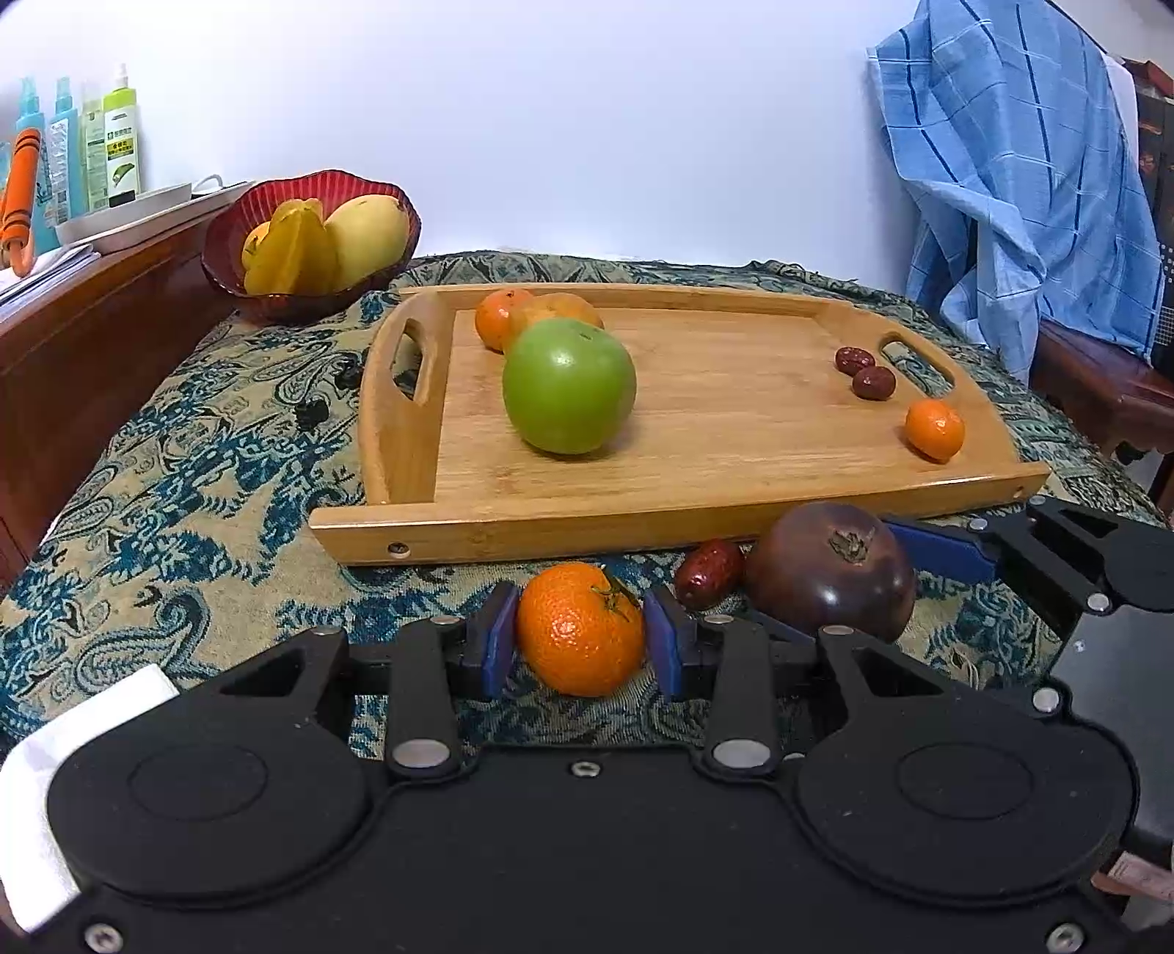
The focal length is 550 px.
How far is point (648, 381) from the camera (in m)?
0.32
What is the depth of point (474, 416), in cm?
27.8
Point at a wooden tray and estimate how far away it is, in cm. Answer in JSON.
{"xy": [743, 425], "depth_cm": 28.8}
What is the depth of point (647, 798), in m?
0.05
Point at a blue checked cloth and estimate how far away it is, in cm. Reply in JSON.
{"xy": [996, 243], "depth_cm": 53.3}
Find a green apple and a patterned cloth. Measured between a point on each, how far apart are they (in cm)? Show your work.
Green apple: at (569, 379), depth ≈ 22.4 cm
Patterned cloth: at (185, 561), depth ≈ 19.6 cm
Offset in the image plane ≈ 19.1 cm
Depth offset = 22.4 - 19.6 = 2.8 cm
Straight-line distance = √(offset in the image plane² + depth offset²) = √(19.1² + 2.8²) = 19.3 cm
